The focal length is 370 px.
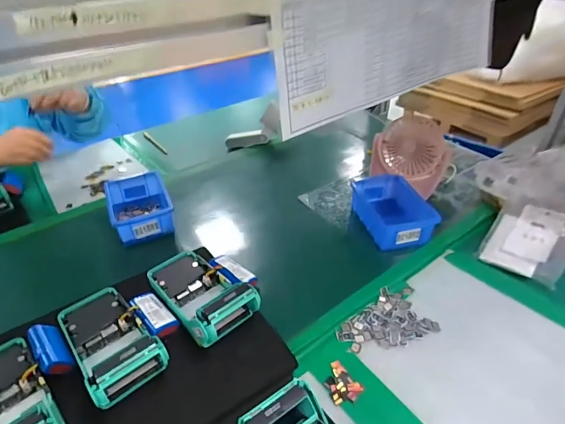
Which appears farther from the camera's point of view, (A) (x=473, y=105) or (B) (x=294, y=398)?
(A) (x=473, y=105)

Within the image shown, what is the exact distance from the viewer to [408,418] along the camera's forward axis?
398 millimetres

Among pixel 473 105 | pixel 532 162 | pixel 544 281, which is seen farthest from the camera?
pixel 473 105

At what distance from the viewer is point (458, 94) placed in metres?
2.526

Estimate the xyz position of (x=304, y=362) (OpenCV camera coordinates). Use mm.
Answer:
(27, 183, 456)

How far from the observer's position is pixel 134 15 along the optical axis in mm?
206

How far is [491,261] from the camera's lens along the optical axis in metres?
0.583

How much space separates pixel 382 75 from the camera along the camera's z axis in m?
0.353

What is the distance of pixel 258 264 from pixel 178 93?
0.623 meters

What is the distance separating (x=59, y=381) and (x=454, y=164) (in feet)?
2.567

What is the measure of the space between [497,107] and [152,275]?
8.025ft

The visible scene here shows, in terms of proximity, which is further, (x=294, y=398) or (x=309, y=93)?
(x=294, y=398)

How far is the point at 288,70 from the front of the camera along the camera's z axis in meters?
0.284

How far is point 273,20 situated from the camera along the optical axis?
0.853ft

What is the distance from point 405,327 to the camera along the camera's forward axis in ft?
1.600

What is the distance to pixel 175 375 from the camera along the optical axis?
1.392 feet

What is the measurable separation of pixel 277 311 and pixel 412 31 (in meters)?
0.408

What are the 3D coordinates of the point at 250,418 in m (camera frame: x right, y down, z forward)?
(-0.028, 0.184, 0.333)

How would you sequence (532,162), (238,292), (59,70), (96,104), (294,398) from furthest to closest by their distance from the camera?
(96,104) > (532,162) > (238,292) > (294,398) > (59,70)

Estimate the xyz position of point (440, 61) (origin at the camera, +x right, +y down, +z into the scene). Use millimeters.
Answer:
(167, -159, 398)

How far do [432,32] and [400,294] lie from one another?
340mm

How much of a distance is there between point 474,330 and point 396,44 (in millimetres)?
371
